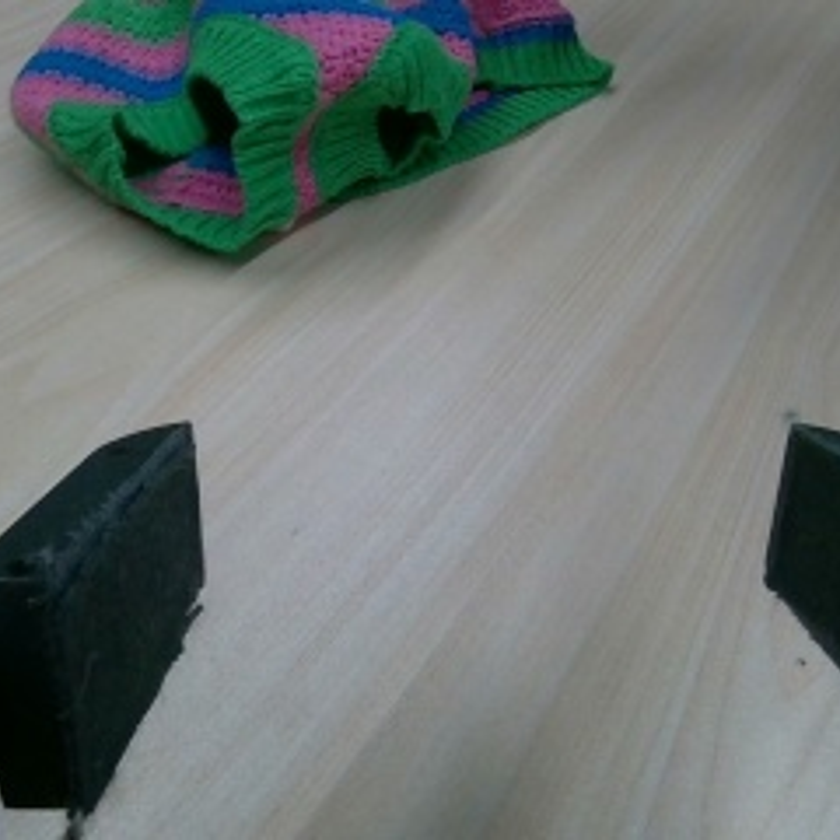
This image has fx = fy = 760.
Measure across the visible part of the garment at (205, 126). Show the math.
Physical size ≈ 16.9 cm
Edges: (22, 126), (530, 126)
Size in pixels = 530 − 22 = 508 px
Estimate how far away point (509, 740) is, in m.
0.141
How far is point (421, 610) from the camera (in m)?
0.157
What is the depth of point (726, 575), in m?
0.165
